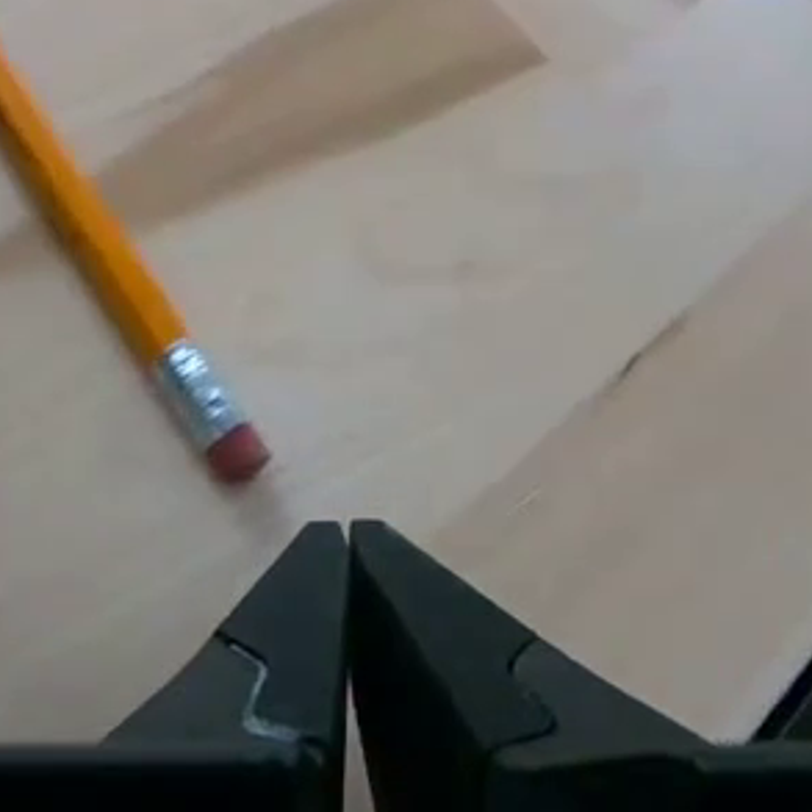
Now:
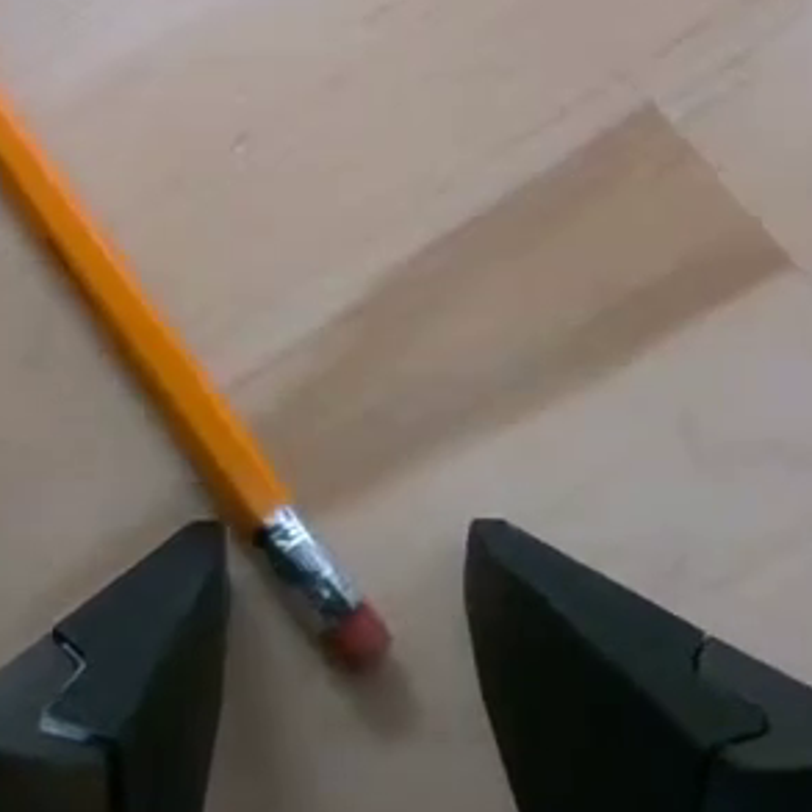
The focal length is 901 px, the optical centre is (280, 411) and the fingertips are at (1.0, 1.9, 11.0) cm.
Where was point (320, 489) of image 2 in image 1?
[161, 206]
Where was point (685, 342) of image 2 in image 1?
[470, 107]
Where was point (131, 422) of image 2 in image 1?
out of view
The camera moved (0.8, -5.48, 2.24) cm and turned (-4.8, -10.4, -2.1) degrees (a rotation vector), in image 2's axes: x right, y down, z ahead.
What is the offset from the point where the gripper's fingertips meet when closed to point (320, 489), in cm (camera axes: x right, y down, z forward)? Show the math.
In image 1: (161, 206)
Lens distortion: small
Corrected for the turn = (161, 206) rotated by (4.8, 10.4, 2.1) degrees = (334, 125)
Parallax in y = 125 - 489 = -364 px
Pixels from centre = 125 - 411 = -286 px
Depth = (focal length · move down - pixels from centre · move ahead) / parallax = (901 · (-5.48) - (-286) · 2.24) / (-364) = (-4937.48 - (-640.64)) / (-364) = -4296.84 / (-364) = 11.8 cm
Right of the camera = (x - centre x) · depth / focal length = (320 - 280) · 11.8 / 901 = 0.5 cm
Down from the camera = (y - centre y) · depth / focal length = (489 - 411) · 11.8 / 901 = 1.0 cm
Offset = (right, down, depth) - fingertips = (0.5, 1.0, 11.8) - (1.0, 1.9, 11.0) = (-0.5, -0.9, 0.8) cm
Between the fingers? maybe
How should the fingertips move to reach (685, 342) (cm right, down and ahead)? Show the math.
In image 1: (470, 107)
Lens distortion: small
Corrected for the turn = (470, 107) rotated by (4.8, 10.4, 2.1) degrees = (673, 10)
Parallax in y = 10 - 342 = -332 px
Pixels from centre = 10 - 411 = -401 px
Depth = (focal length · move down - pixels from centre · move ahead) / parallax = (901 · (-5.48) - (-401) · 2.24) / (-332) = (-4937.48 - (-898.24)) / (-332) = -4039.24 / (-332) = 12.2 cm
Right of the camera = (x - centre x) · depth / focal length = (685 - 280) · 12.2 / 901 = 5.5 cm
Down from the camera = (y - centre y) · depth / focal length = (342 - 411) · 12.2 / 901 = -0.9 cm
Offset = (right, down, depth) - fingertips = (5.5, -0.9, 12.2) - (1.0, 1.9, 11.0) = (4.5, -2.8, 1.2) cm
Between the fingers? no
